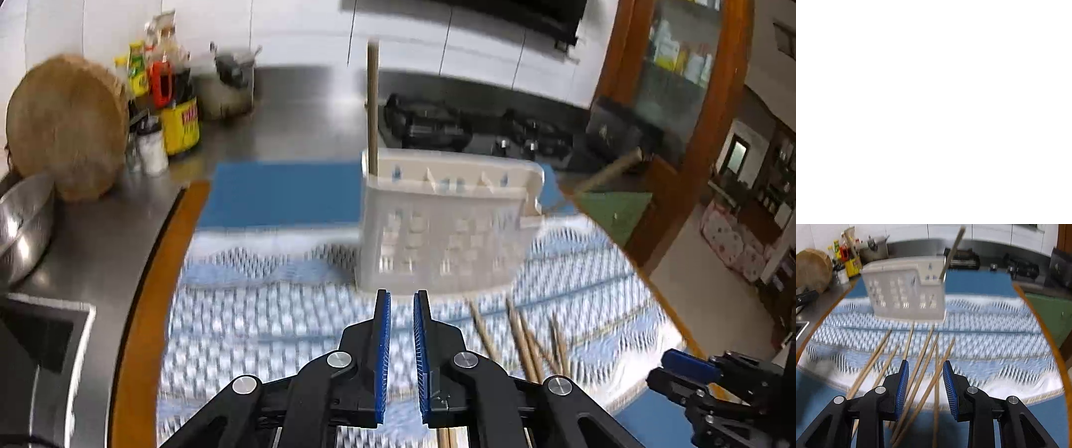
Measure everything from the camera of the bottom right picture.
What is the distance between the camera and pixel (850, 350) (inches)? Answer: 11.4 in
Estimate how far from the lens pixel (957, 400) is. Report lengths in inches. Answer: 3.0 in
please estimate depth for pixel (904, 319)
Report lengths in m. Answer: 0.340 m
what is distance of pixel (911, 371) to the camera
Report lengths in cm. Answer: 25.4 cm
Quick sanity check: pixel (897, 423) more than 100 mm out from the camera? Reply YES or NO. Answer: YES
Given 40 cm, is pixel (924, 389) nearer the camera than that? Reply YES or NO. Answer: YES
